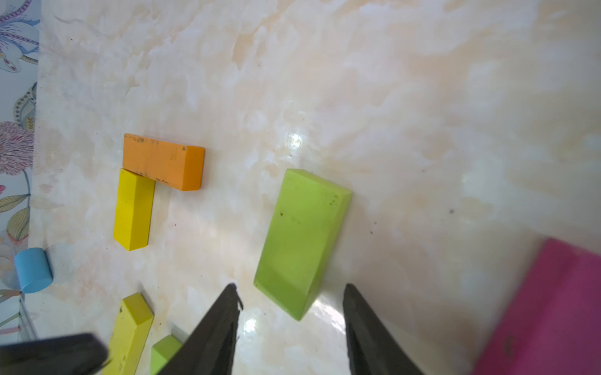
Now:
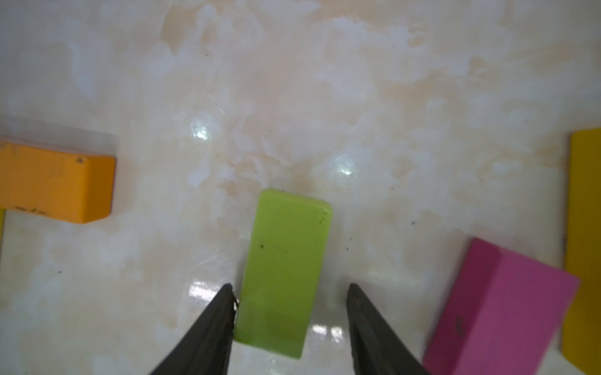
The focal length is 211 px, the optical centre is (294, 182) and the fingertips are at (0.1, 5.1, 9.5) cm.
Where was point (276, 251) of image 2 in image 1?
[292, 220]
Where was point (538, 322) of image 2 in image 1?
out of view
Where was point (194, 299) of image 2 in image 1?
[244, 256]
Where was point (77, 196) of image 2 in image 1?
[181, 172]
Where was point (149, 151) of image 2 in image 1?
[222, 143]
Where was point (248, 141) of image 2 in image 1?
[285, 130]
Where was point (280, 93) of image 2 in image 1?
[312, 86]
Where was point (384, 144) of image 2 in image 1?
[414, 122]
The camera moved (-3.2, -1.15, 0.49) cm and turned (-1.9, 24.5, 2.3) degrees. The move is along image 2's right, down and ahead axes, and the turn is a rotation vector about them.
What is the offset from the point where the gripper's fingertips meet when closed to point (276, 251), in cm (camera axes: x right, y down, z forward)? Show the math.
Match in image 1: (292, 220)
Lens distortion: small
Corrected for the turn = (292, 220) rotated by (1.9, -24.5, -2.3) degrees = (197, 218)
Disparity in x = 197 - 276 = -79 px
Pixels from centre = 197 - 294 = -97 px
Depth = (focal length × move right - pixels from centre × move ahead) / disparity = (211 × (-3.2) - (-97) × 0.49) / (-79) = (-675.2 - (-47.53)) / (-79) = -627.67 / (-79) = 7.9 cm
Right of the camera ≈ -0.7 cm
Down from the camera ≈ 2.4 cm
From the fingertips = (right, down, depth) - fingertips = (-0.7, 2.4, 7.9) - (0.1, 5.1, 9.5) = (-0.8, -2.7, -1.6) cm
Between the fingers? no
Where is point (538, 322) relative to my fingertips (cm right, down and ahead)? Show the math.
Match in image 1: out of view, so can't triangulate
Depth by eye ≈ 7.9 cm
Right of the camera ≈ 9.2 cm
Down from the camera ≈ 5.0 cm
From the fingertips = (right, down, depth) - fingertips = (9.2, 5.0, 7.9) - (0.1, 5.1, 9.5) = (9.1, -0.1, -1.6) cm
Between the fingers? no
